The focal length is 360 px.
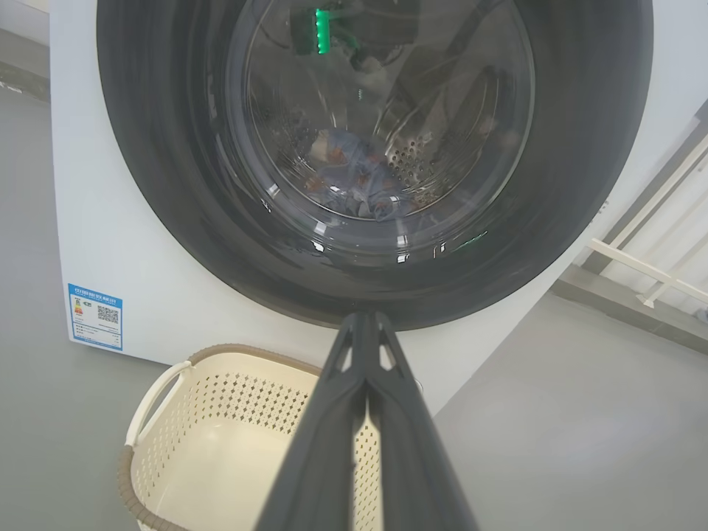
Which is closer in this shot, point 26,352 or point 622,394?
point 26,352

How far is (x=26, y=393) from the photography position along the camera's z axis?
0.475 m

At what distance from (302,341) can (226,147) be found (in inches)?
11.04

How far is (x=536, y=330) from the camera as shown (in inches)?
43.48

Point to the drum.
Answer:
(414, 159)

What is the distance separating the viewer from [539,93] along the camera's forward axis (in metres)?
0.316

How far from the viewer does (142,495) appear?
0.383 metres

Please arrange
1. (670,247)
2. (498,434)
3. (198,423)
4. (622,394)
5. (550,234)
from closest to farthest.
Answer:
(550,234) < (198,423) < (498,434) < (622,394) < (670,247)

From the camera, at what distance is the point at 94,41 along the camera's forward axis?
310mm

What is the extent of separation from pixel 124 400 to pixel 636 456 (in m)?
1.059

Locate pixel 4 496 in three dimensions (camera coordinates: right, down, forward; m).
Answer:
(-0.378, 0.250, 0.387)

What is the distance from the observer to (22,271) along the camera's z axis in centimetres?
61.0

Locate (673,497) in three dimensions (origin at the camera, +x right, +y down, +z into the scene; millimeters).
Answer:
(708, 518, 727)

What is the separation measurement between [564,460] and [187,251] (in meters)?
0.806

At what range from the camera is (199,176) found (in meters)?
0.358

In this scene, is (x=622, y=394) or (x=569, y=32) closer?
(x=569, y=32)

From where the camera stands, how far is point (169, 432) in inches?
17.61

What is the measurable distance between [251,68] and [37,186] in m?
0.719
